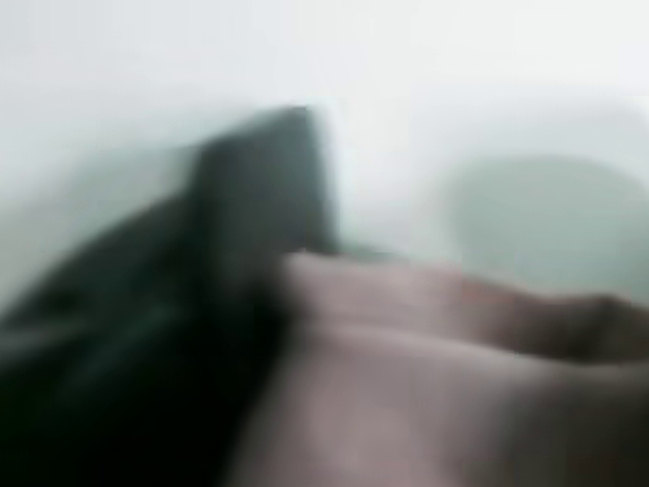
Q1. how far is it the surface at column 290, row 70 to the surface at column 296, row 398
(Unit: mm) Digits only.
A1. 49

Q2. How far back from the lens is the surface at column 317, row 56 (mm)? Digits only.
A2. 127

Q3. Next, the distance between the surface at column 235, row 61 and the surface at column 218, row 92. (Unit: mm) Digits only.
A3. 5

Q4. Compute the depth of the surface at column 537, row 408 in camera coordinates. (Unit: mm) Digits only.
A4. 97

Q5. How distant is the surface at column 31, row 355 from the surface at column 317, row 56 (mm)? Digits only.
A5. 65

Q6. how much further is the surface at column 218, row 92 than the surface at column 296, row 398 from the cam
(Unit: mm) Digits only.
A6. 27

